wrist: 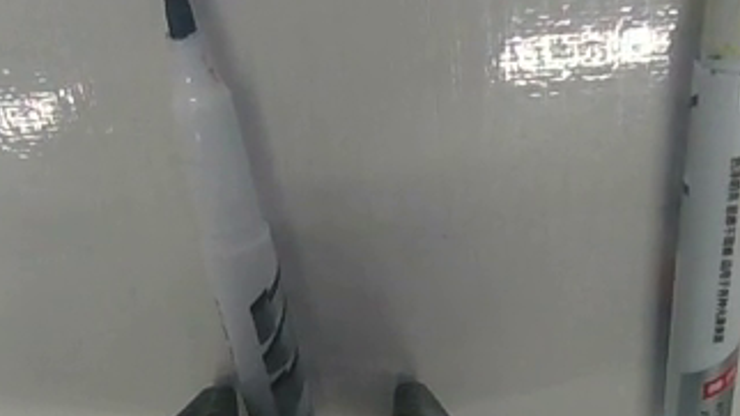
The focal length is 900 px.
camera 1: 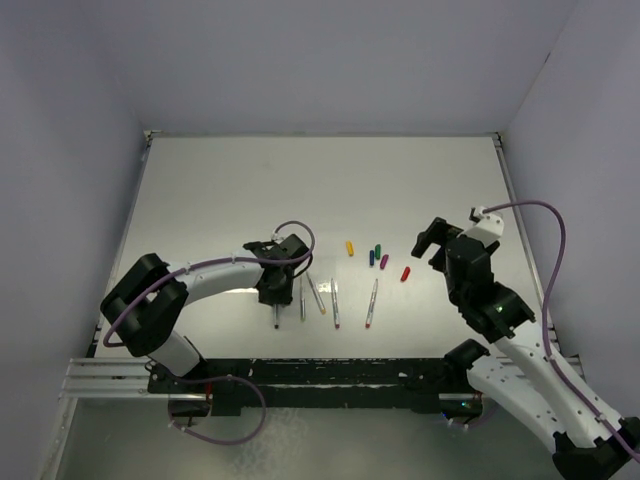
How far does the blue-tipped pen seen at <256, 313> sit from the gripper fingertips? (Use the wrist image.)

0.023 meters

